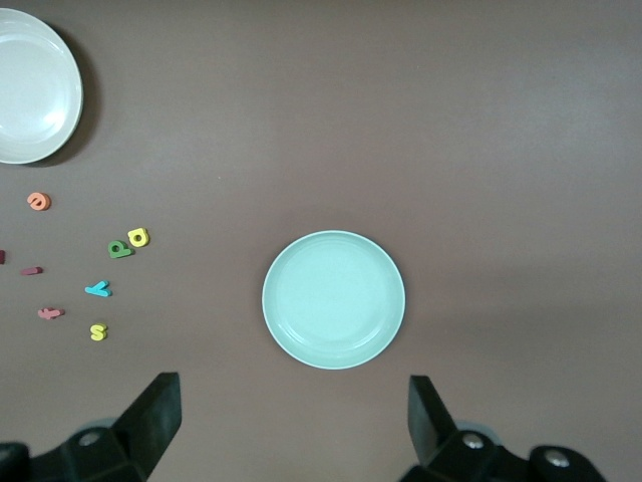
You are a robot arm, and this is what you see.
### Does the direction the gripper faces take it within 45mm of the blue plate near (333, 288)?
no

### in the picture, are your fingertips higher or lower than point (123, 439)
higher

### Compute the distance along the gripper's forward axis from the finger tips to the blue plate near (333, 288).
39cm

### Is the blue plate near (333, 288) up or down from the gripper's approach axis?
down

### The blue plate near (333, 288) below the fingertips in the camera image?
no

